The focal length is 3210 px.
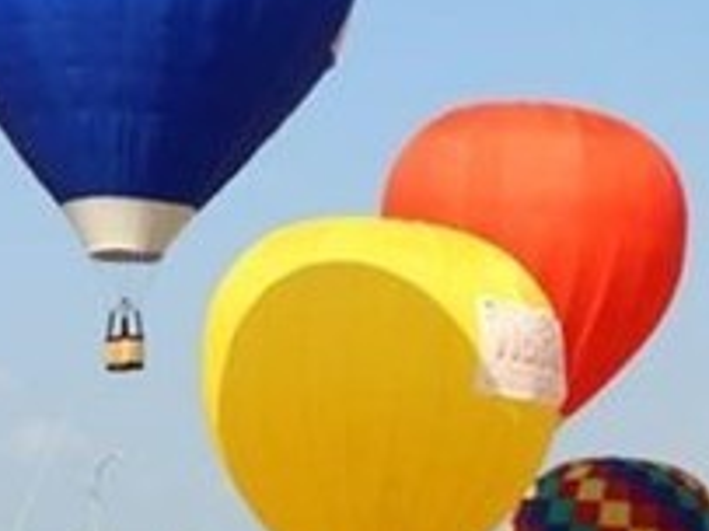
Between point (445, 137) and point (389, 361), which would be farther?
point (445, 137)

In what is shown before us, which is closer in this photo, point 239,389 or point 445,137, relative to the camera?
point 239,389

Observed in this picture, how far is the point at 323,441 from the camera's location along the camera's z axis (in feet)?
109

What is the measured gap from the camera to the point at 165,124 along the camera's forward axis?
112 ft

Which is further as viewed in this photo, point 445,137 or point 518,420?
point 445,137

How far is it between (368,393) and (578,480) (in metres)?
11.5

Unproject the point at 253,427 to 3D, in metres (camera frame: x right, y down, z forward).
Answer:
(-1.06, 1.71, 33.74)

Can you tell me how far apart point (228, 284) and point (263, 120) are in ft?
6.58

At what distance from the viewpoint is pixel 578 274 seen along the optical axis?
42.6 metres

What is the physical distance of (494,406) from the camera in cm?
3345

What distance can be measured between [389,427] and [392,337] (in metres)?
0.94

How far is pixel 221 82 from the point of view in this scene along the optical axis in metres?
34.1

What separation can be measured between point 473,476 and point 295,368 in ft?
7.34

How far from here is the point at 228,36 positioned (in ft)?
111

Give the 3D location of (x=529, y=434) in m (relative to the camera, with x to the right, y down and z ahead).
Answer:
(1.86, 1.81, 34.23)

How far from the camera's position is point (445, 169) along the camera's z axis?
43.5 metres

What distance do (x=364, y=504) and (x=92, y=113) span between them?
5028 mm

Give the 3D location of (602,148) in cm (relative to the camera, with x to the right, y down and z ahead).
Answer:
(336, -159, 4350)

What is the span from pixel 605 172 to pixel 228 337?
35.1 ft

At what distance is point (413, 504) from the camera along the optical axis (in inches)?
1317

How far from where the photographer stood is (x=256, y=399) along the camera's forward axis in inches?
1325
